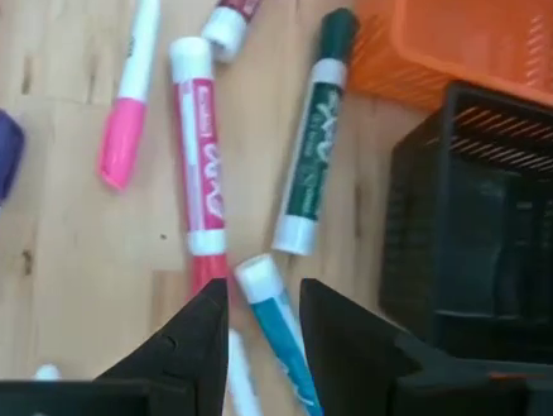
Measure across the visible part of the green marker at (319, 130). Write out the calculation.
Actual size ≈ 1.6 cm
Endpoints: (300, 127), (334, 134)
Size in pixels = √((334 − 300)² + (134 − 127)²) = 35 px
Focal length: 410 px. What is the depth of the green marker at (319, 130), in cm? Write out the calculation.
Depth = focal length × actual size / size in pixels = 410 × 1.6 / 35 = 18.7 cm
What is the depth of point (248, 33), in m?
0.20
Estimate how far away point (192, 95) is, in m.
0.17
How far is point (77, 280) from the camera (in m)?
0.17
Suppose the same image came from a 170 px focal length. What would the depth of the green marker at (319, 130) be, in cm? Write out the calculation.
Depth = focal length × actual size / size in pixels = 170 × 1.6 / 35 = 7.8 cm
